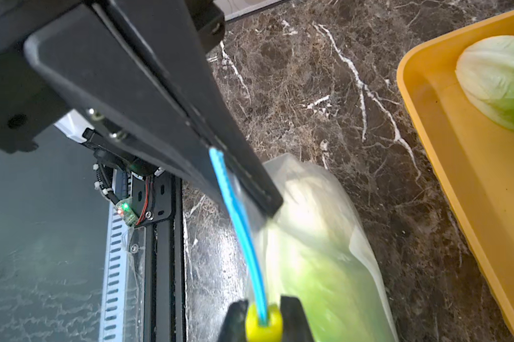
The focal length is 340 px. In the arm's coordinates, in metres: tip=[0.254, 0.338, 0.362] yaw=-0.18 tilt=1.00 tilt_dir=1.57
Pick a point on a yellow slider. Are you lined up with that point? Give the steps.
Yellow slider: at (264, 341)
Spot straight below the gripper: (265, 317)
Offset right in the picture ~ 0.004 m
Offset up in the picture ~ -0.004 m
Picture right, in the arm's axes = (cos(yaw), sin(yaw)) = (cos(-0.18), sin(-0.18)) = (0.984, -0.179)
Picture up, in the arm's axes = (-sin(yaw), cos(yaw)) = (0.179, 0.984)
Move = offset right * picture right + offset up * picture up = 0.004 * (0.984, -0.179) + (-0.004) * (0.179, 0.984) = (0.003, -0.005) m
Target = tip + move = (0.254, 0.338) + (0.003, -0.005) = (0.257, 0.333) m
Distance to move = sqrt(0.003**2 + (-0.005)**2) = 0.006 m
Lined up (within 0.02 m)? 0.006 < 0.02, so yes
